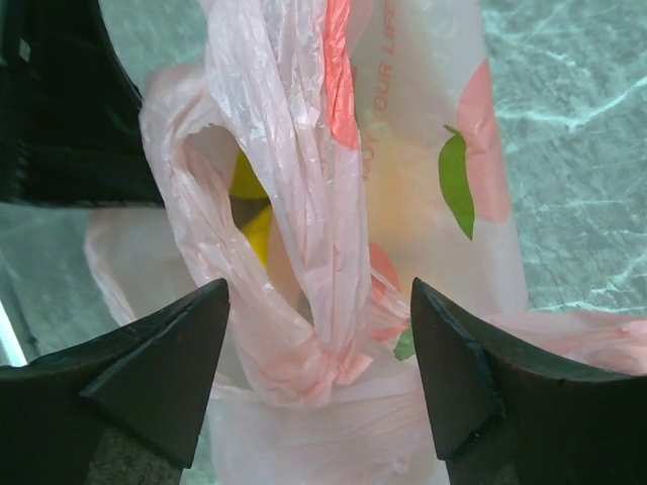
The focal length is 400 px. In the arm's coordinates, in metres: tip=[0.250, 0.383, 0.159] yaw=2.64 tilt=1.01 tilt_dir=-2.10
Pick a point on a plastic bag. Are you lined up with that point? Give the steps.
Plastic bag: at (275, 421)
Going straight down, the gripper lands at: (317, 290)
Offset right in the picture ≈ -0.028 m
Offset up in the picture ≈ -0.087 m
Picture right, in the arm's axes = (cos(yaw), sin(yaw)) = (cos(2.64), sin(2.64)) = (-0.877, 0.481)
Picture up, in the arm's axes = (-sin(yaw), cos(yaw)) = (-0.481, -0.877)
Move = offset right * picture right + offset up * picture up = -0.028 * (-0.877, 0.481) + (-0.087) * (-0.481, -0.877) = (0.066, 0.063) m
Target = tip + move = (0.250, 0.383) + (0.066, 0.063) = (0.316, 0.446) m
Distance to move = sqrt(0.066^2 + 0.063^2) = 0.091 m
Lined up (within 0.02 m)? 0.091 >= 0.02, so no
